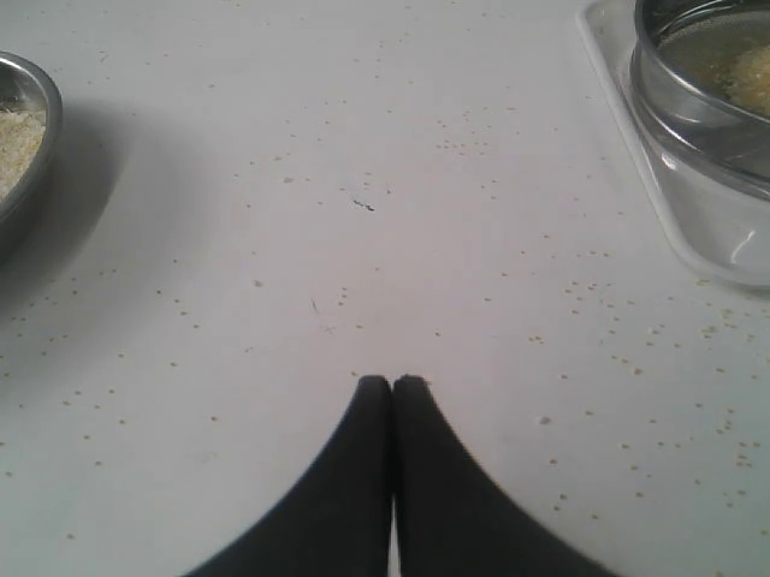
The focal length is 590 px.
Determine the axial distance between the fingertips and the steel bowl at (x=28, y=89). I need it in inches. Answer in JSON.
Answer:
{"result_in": 10.9}
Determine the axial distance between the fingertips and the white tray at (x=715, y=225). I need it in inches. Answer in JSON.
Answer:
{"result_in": 7.3}
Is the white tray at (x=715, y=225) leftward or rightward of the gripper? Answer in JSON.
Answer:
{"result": "right"}
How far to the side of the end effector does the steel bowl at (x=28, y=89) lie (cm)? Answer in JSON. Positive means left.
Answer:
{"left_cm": 21.8}
